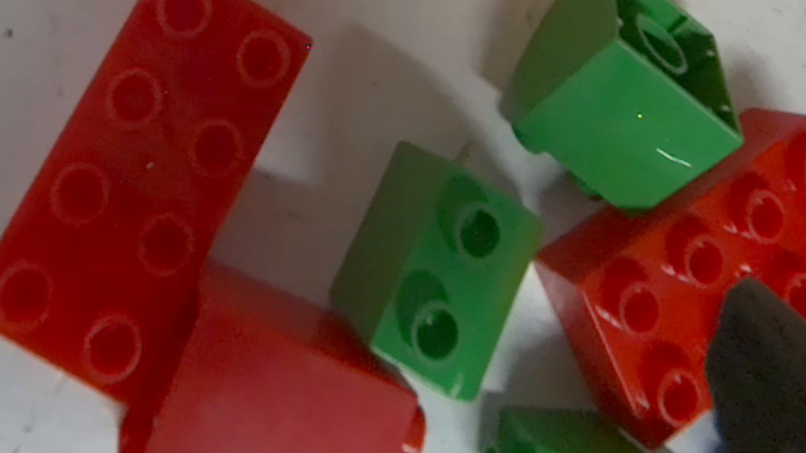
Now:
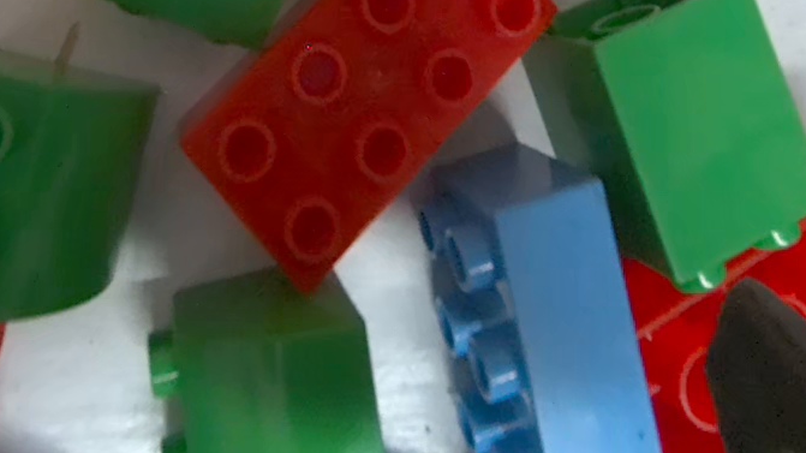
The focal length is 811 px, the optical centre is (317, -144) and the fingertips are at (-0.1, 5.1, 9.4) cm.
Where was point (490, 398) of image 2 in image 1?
out of view
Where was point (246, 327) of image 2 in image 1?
out of view
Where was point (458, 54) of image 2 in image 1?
out of view
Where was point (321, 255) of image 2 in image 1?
[679, 422]
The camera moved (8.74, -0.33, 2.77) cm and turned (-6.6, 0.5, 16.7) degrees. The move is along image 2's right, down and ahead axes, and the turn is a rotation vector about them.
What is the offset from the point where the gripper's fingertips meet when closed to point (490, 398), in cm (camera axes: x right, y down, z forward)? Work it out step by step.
In image 1: out of view, so can't triangulate
Depth by eye ≈ 12.8 cm
Right of the camera ≈ 2.7 cm
Down from the camera ≈ 8.0 cm
Offset = (right, down, depth) - fingertips = (2.7, 8.0, 12.8) - (-0.1, 5.1, 9.4) = (2.8, 2.9, 3.4) cm
Would the fingertips close on that exact spot? no
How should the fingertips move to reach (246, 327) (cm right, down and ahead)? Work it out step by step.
In image 1: out of view, so can't triangulate
Depth by eye ≈ 12.7 cm
Right of the camera ≈ -1.1 cm
Down from the camera ≈ 6.9 cm
Offset = (right, down, depth) - fingertips = (-1.1, 6.9, 12.7) - (-0.1, 5.1, 9.4) = (-1.0, 1.8, 3.3) cm
Would the fingertips close on that exact spot? no
